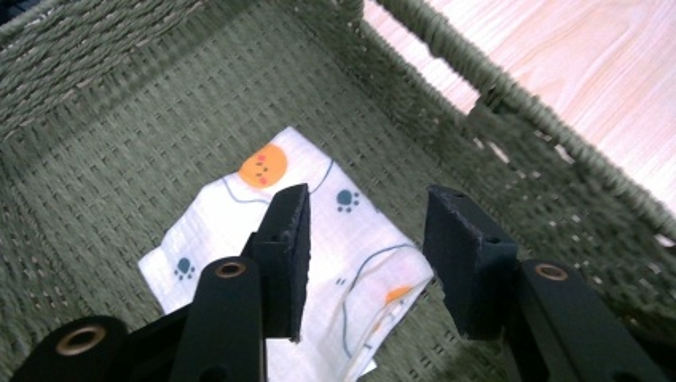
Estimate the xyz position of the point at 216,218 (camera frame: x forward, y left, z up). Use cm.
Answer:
(22.9, 8.1, -1.8)

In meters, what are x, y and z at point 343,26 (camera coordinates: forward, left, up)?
(0.214, -0.003, 0.102)

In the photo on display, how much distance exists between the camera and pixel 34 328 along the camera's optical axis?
0.20 m

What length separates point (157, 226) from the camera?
0.25 meters

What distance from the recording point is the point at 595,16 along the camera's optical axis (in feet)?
0.88

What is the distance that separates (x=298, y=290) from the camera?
8.1 cm

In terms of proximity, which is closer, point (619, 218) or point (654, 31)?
point (619, 218)

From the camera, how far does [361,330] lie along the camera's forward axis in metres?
0.21

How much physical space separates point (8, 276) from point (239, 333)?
24.0cm

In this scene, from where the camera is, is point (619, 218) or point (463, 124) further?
point (463, 124)

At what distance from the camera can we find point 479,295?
74 mm

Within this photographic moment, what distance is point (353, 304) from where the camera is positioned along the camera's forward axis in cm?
21.1

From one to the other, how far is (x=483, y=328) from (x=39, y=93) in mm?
335

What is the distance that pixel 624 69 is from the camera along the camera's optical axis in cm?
25.7

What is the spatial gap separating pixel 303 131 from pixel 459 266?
0.641 ft

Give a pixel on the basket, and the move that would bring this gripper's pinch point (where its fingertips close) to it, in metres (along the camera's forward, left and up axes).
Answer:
(158,120), offset (0.156, 0.150, 0.063)

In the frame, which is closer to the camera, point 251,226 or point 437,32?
point 437,32

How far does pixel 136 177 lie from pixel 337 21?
0.18 m
